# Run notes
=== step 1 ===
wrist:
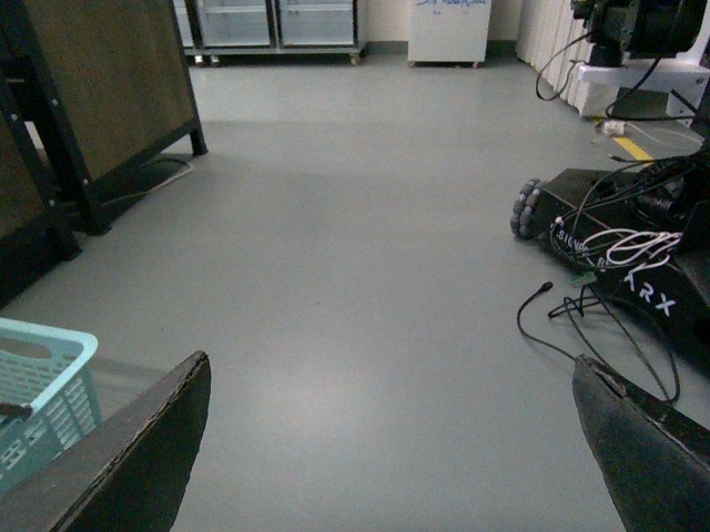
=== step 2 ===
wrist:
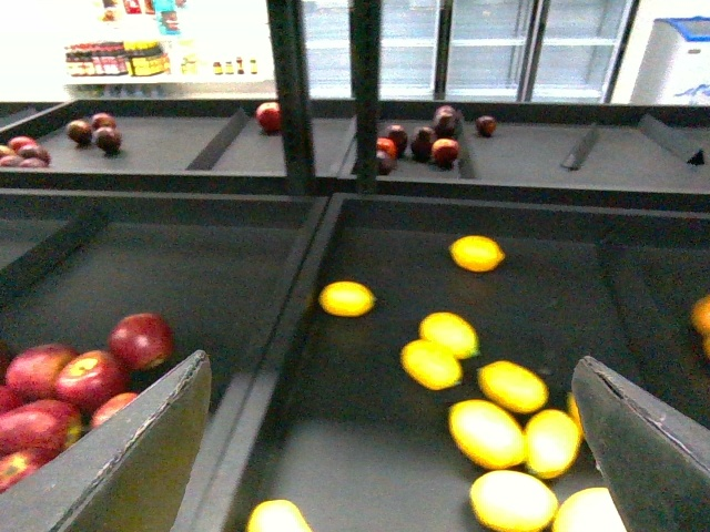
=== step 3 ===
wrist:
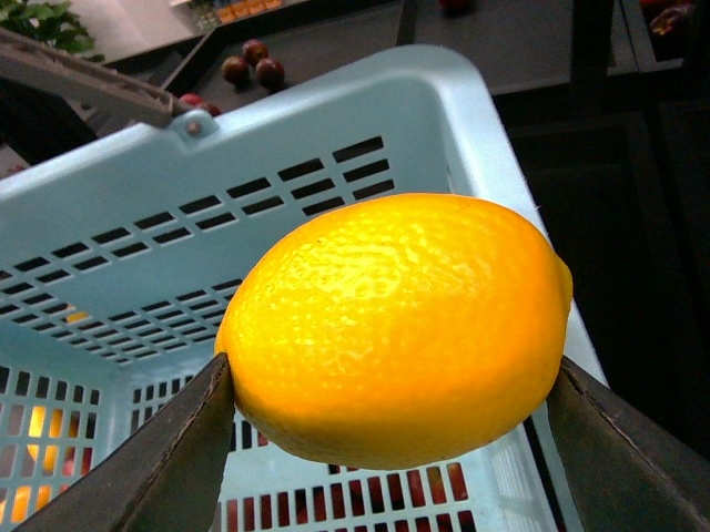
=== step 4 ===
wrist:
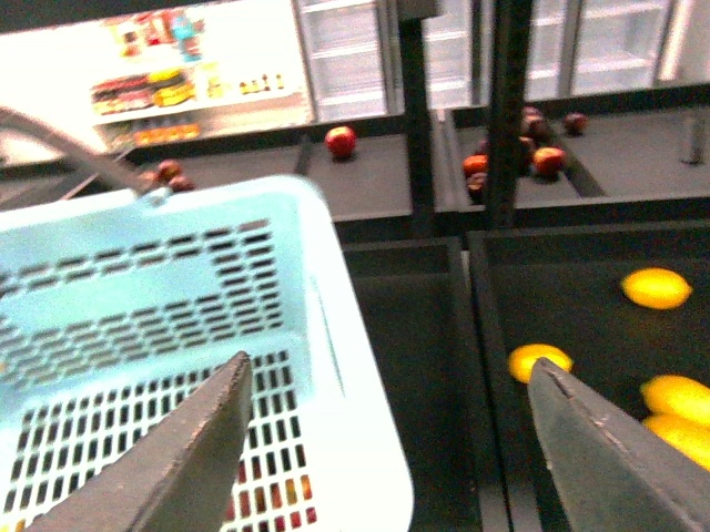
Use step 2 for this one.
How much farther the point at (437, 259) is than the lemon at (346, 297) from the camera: 143 mm.
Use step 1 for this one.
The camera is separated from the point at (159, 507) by 79 mm.
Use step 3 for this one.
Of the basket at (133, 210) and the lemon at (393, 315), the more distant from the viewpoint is the basket.
